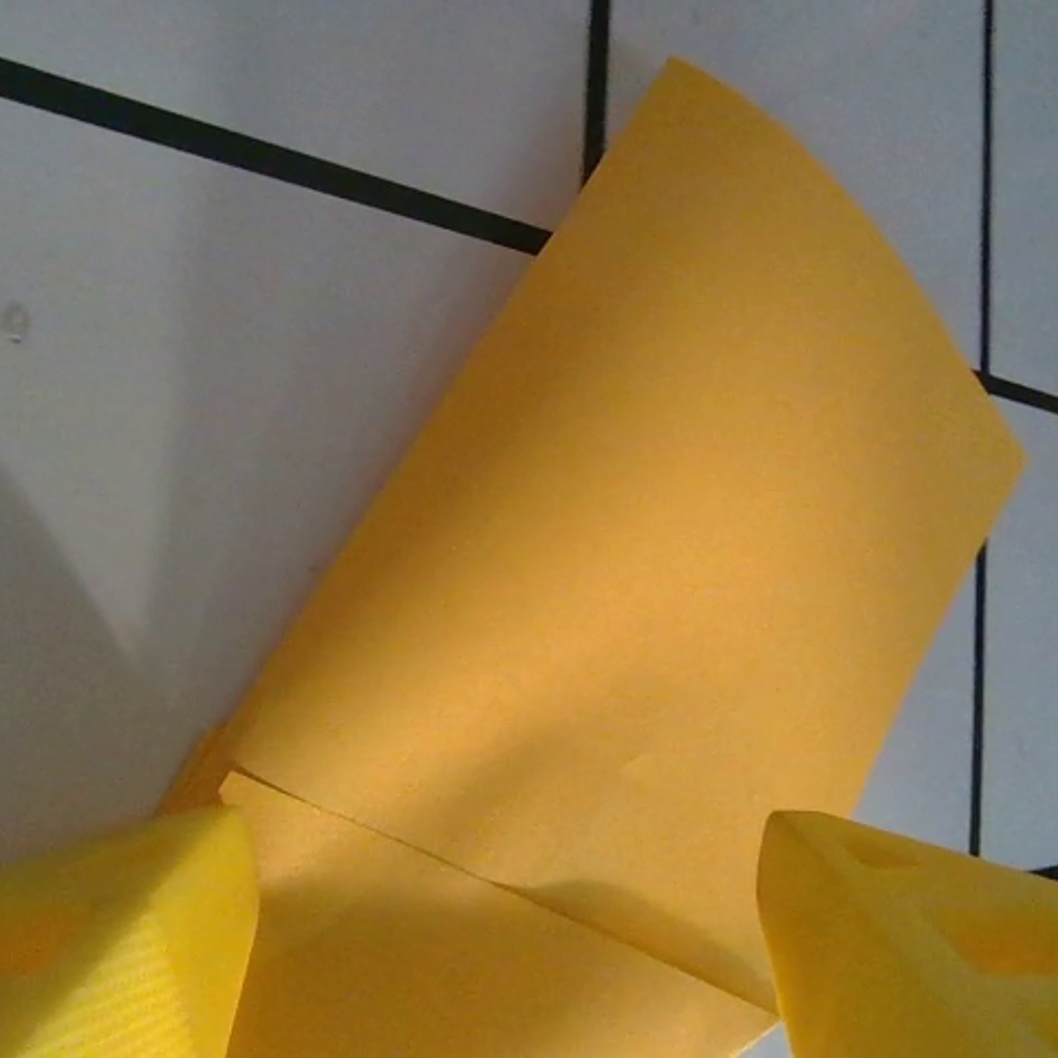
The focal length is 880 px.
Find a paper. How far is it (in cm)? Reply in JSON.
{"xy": [629, 616], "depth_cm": 11.2}
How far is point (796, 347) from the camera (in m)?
0.119
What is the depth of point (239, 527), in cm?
9.6
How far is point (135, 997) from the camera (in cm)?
6.6
